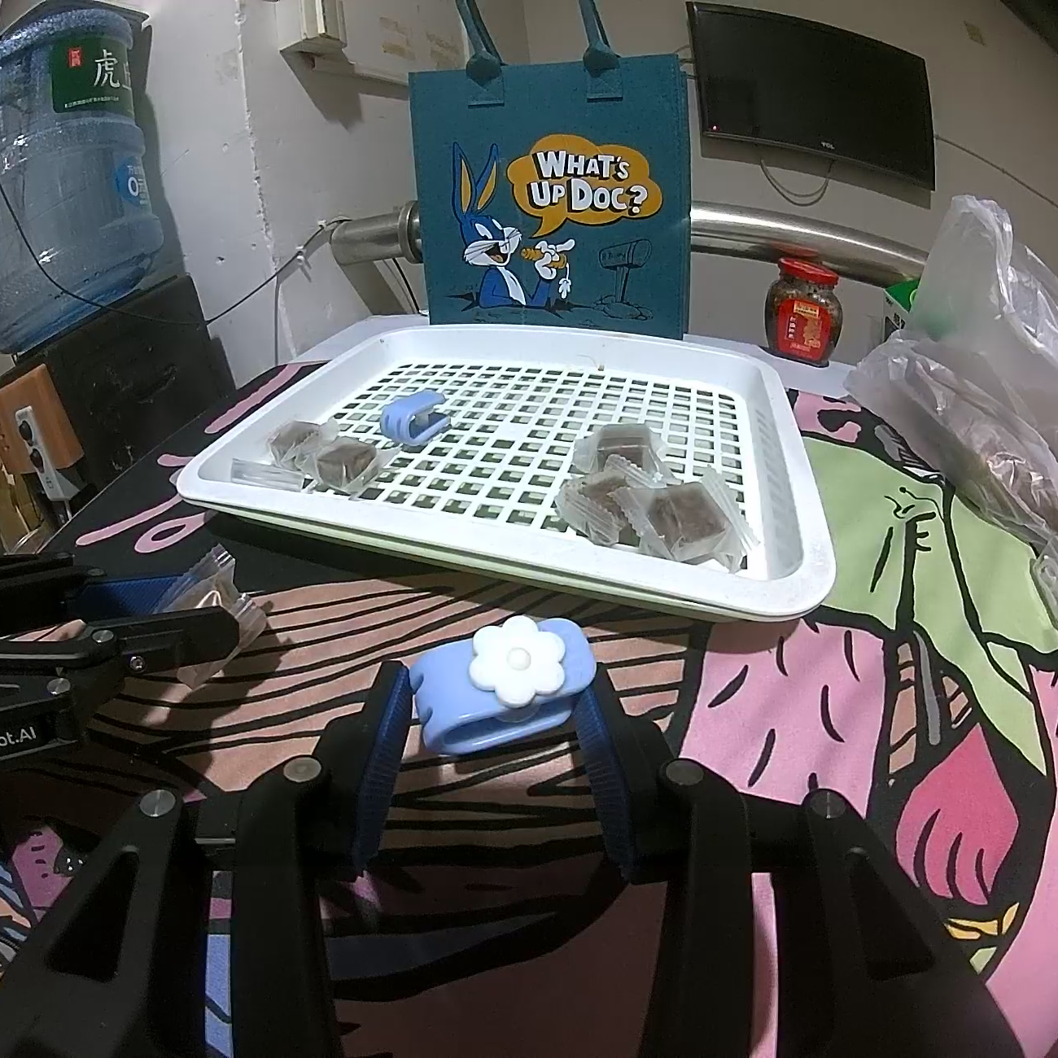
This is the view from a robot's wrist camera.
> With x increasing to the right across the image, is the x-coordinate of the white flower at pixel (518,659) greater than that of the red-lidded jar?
no
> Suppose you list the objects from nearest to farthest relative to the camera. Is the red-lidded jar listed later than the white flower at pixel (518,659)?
yes
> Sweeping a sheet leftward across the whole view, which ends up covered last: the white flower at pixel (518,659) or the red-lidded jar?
the white flower
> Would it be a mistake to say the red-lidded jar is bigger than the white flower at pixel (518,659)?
no
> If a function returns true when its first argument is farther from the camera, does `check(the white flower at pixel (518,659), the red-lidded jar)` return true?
no
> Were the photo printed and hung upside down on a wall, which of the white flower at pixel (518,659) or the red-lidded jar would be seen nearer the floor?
the red-lidded jar
